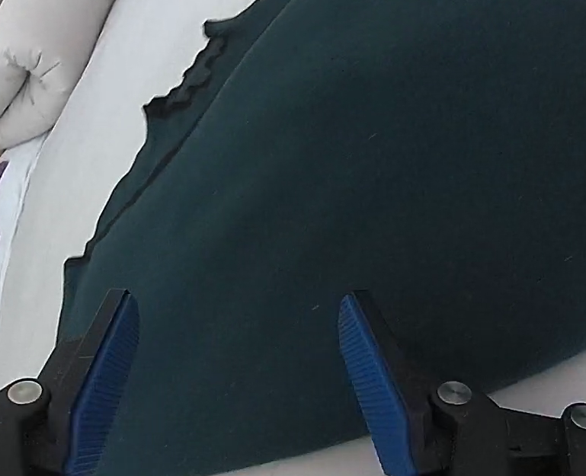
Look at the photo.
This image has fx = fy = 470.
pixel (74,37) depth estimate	787 mm
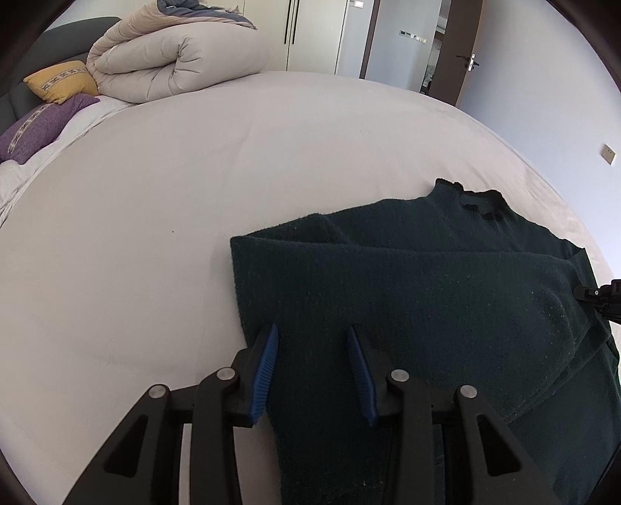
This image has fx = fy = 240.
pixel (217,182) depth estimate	190 mm
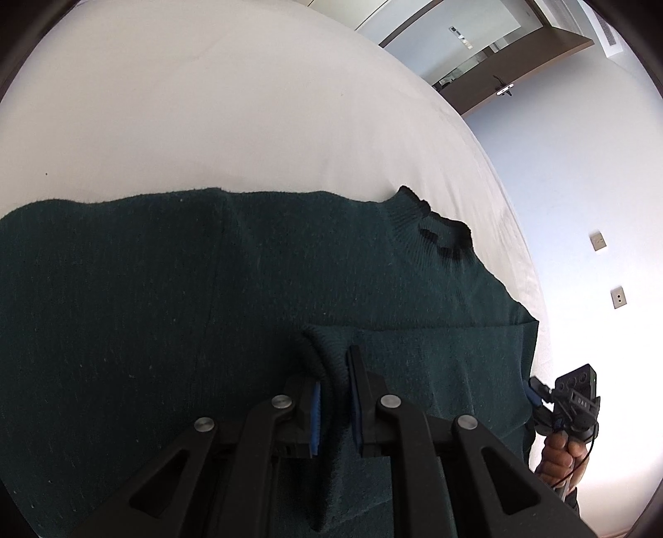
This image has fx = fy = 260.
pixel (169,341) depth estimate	80 mm
